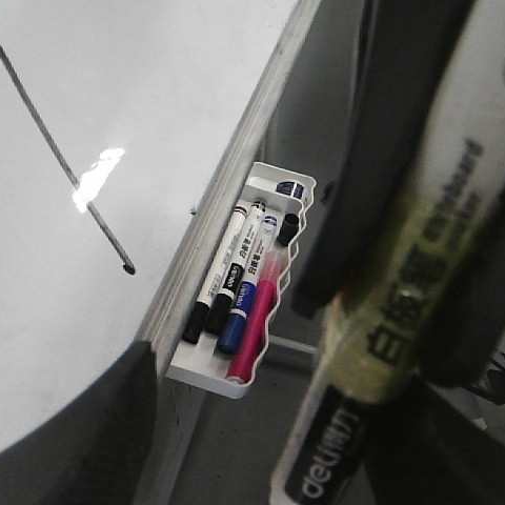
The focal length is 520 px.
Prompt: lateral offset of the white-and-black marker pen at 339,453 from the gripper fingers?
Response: Right by 1.5 cm

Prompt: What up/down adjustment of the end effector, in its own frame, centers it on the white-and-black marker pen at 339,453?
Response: Down by 0.2 cm

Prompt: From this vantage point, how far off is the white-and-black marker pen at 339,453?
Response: Around 9.9 cm

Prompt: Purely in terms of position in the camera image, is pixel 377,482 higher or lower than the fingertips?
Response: Lower

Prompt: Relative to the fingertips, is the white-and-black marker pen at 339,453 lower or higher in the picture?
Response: Lower

